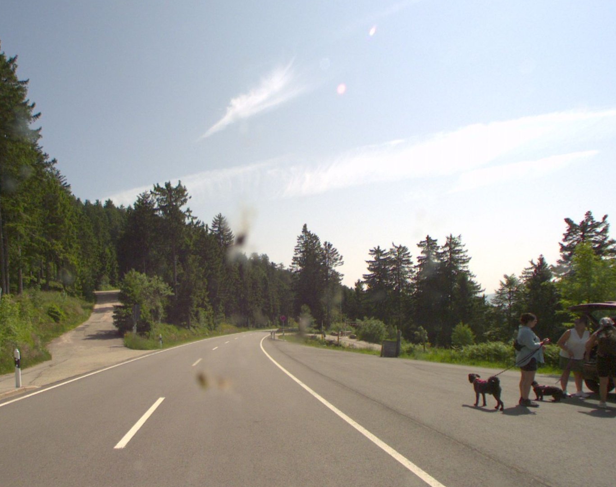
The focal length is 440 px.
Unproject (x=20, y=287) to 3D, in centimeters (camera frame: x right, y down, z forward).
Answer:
(-3393, 450, 4582)

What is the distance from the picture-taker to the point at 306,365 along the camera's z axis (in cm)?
1658

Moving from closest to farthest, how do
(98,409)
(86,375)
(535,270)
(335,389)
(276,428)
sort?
(276,428)
(98,409)
(335,389)
(86,375)
(535,270)

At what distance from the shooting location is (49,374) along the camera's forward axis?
1372 cm

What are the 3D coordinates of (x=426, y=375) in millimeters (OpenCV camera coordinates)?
(3506, 4072, 14129)

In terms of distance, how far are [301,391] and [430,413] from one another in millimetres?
3147

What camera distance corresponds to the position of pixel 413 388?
11.0m

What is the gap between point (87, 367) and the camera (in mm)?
15753

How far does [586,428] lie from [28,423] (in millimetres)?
8601

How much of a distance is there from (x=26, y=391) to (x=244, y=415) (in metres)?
6.63

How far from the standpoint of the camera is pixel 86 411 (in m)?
7.12

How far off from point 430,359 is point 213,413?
17.9 meters

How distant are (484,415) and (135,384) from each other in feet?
26.6

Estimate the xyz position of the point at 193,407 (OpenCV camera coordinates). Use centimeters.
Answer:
(-215, 300, 758)

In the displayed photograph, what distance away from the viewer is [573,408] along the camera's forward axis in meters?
8.74

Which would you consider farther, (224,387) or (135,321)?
(135,321)

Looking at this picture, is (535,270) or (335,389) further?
(535,270)

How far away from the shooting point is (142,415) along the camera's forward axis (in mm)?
6760

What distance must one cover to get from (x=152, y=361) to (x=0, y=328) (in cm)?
667

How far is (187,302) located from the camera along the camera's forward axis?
183 feet

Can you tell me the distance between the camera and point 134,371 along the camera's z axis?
46.8 feet

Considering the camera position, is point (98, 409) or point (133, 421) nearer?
point (133, 421)

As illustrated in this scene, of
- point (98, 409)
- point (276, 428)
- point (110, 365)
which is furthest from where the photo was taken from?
point (110, 365)
